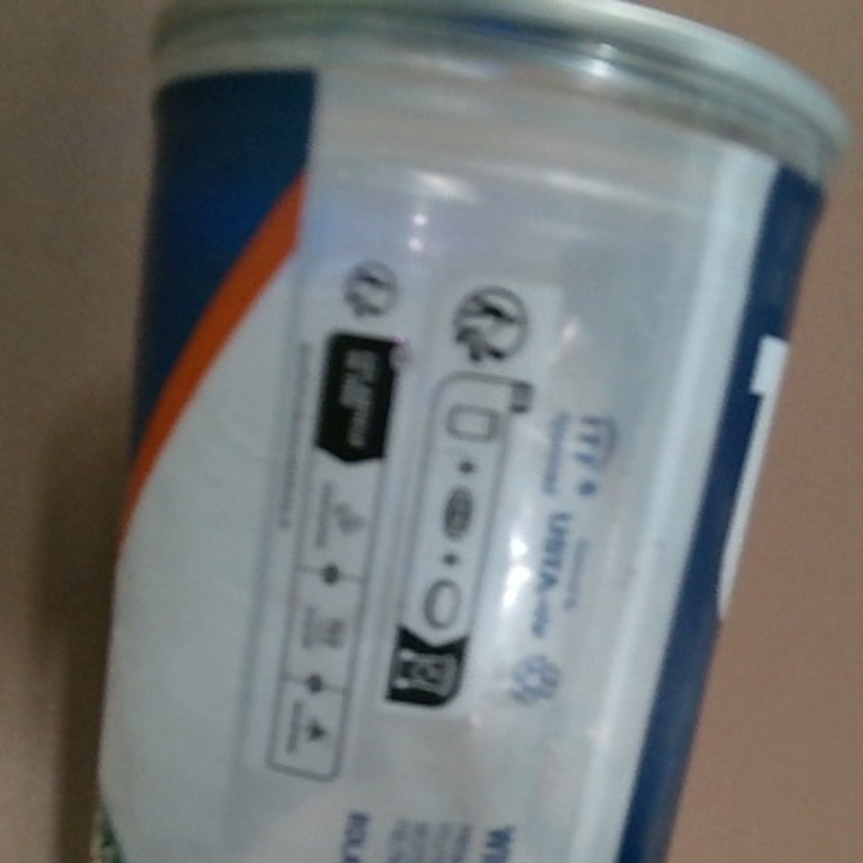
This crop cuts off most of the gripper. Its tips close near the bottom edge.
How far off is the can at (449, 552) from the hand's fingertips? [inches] 4.1 in away.
